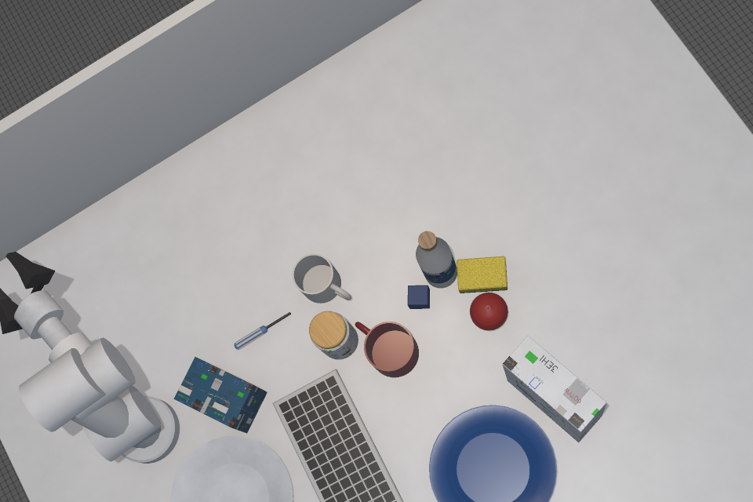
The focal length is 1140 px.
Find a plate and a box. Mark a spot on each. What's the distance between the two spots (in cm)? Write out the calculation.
Plate: pixel (492, 458), depth ≈ 197.7 cm
Box: pixel (220, 395), depth ≈ 198.1 cm
Offset across the image ≈ 48.4 cm
Depth offset = 198.1 - 197.7 = 0.4 cm
Straight-line distance = √(offset across the image² + depth offset²) = √(48.4² + 0.4²) = 48.4 cm
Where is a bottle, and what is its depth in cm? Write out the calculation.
Position in the image: (436, 260)
Opposite edges: (420, 265), (451, 252)
Size in the image = √((451 - 420)² + (265 - 252)²) = 34 px
Real size ≈ 5.7 cm
Distance = focal length · real size / size in the image = 1140 · 5.7 / 34 = 191.1 cm
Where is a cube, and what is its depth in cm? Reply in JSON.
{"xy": [419, 296], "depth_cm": 203.5}
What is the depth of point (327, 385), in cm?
204.3
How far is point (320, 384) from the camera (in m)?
2.043
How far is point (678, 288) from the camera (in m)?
2.004
